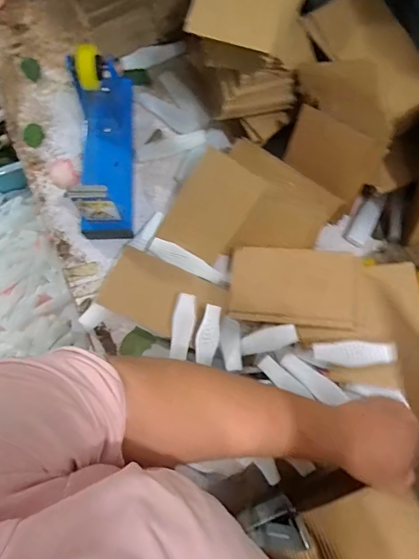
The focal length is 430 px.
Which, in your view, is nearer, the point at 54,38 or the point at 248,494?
the point at 248,494

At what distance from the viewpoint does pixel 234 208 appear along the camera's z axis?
50.9cm

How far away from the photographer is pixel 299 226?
520mm

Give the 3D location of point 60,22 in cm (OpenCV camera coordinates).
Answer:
(-21.5, -36.9, 61.8)

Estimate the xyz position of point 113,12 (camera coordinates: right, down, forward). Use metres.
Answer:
(-0.115, -0.319, 0.513)

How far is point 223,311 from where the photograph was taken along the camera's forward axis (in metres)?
0.509

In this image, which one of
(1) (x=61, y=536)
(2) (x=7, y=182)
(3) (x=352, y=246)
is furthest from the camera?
(2) (x=7, y=182)

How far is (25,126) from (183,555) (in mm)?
567

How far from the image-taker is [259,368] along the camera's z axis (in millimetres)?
497

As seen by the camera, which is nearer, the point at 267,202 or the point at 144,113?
the point at 267,202

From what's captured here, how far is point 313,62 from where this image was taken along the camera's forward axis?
436mm

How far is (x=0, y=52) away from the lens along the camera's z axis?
2.027 feet

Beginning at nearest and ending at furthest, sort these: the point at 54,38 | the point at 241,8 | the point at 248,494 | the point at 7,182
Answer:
1. the point at 241,8
2. the point at 248,494
3. the point at 54,38
4. the point at 7,182

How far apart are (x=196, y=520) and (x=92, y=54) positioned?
1.453 feet

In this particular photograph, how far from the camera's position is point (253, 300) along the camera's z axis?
497 millimetres

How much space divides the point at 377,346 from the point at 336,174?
196 mm

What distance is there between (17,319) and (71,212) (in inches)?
22.57

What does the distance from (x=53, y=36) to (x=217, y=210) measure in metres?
0.378

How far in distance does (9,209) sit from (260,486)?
1.030m

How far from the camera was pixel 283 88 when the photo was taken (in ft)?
1.537

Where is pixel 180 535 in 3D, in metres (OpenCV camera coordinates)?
(-0.014, 0.126, 0.211)

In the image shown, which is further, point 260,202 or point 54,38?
point 54,38

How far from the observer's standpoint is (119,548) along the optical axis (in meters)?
0.186
